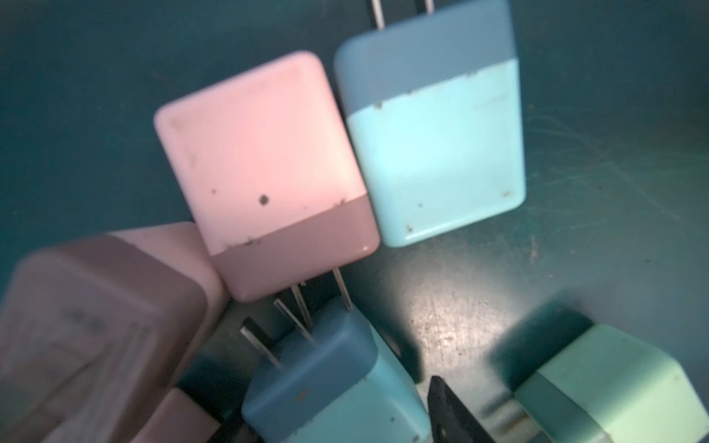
Is the blue cube located at (437,153) at a distance of less than 8 in from the tips of the gripper fingers?
Answer: yep
If I want the fingers aimed exactly at the pink cube located at (264,164), how do I shift them without going forward? Measure in inches. Use a full sentence.
Answer: The alignment correction needed for the pink cube located at (264,164) in the gripper's frame is 0.8 in to the left and 3.0 in up.
How far do I need to slide sideways to line up with the lone green plug? Measure in inches. Use a full sentence.
Answer: Lining my fingers up with the lone green plug takes a sideways move of 3.5 in to the right.
Depth of the pink cube located at (264,164) from the viewer? Measure in inches. Use a full sentence.
Answer: Along the camera's viewing axis, the pink cube located at (264,164) is 2.2 in out.
